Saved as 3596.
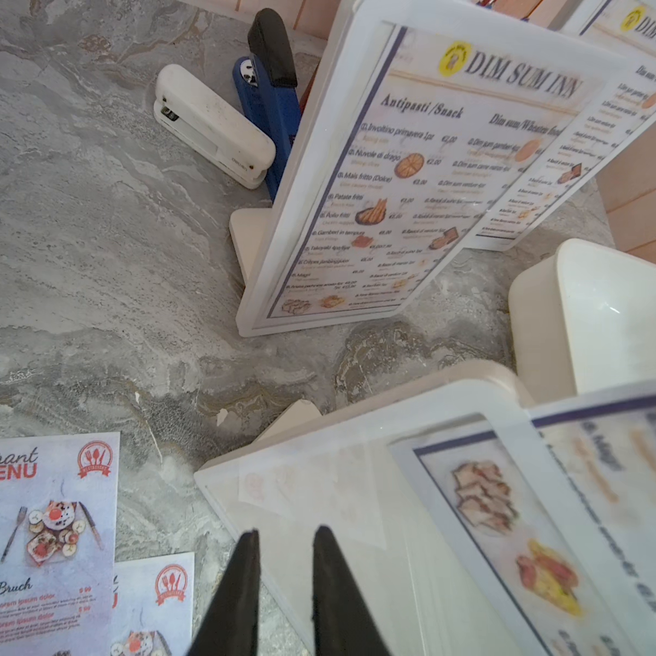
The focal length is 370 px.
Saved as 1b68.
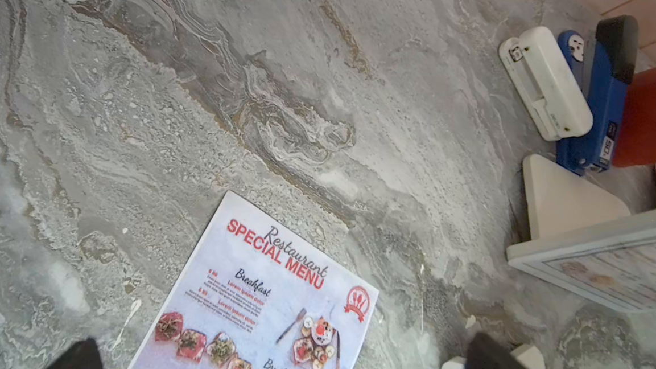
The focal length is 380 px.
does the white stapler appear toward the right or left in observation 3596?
Left

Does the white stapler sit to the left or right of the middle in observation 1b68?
Right

